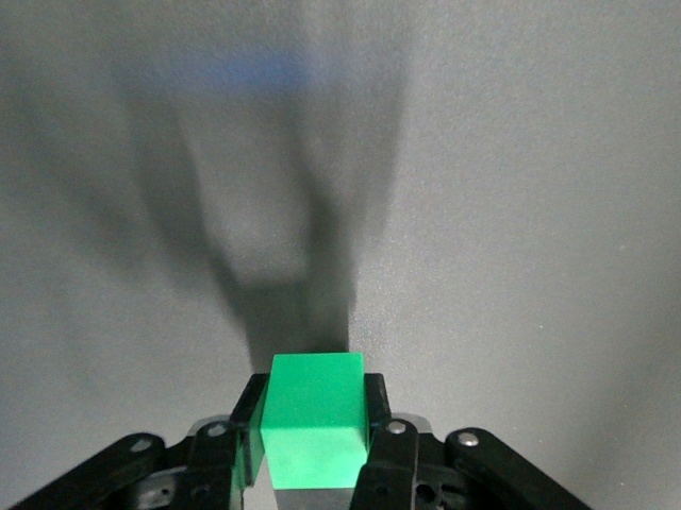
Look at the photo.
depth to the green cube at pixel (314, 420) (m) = 0.134
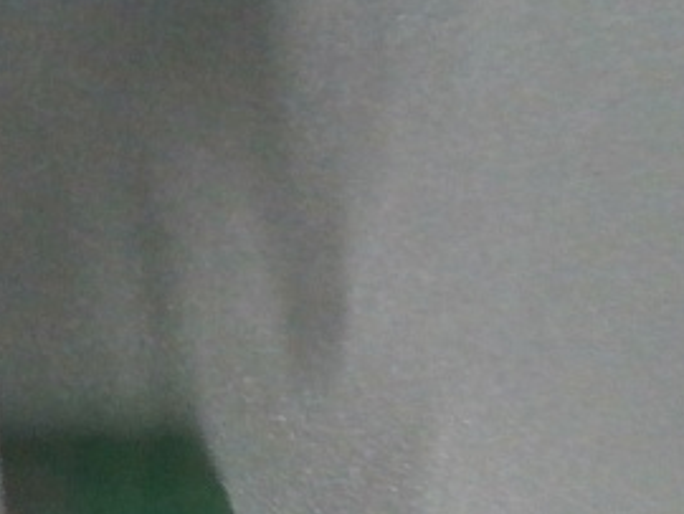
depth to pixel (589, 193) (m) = 0.162
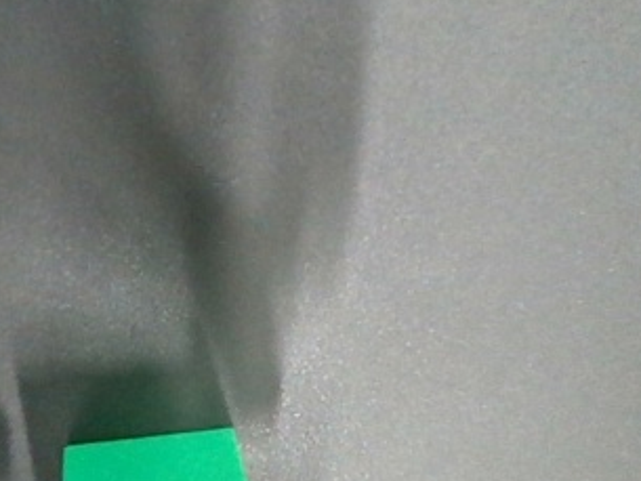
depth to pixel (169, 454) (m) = 0.151
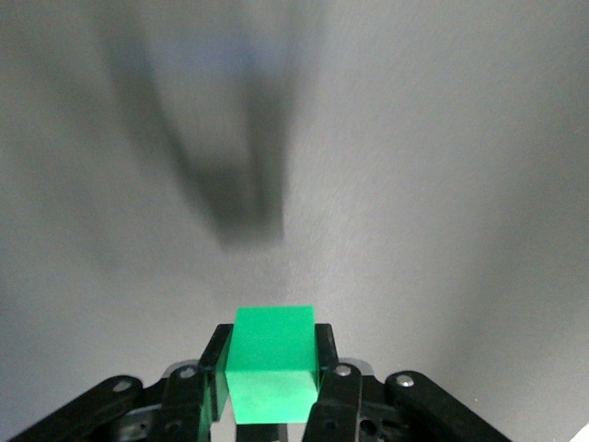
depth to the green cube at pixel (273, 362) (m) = 0.135
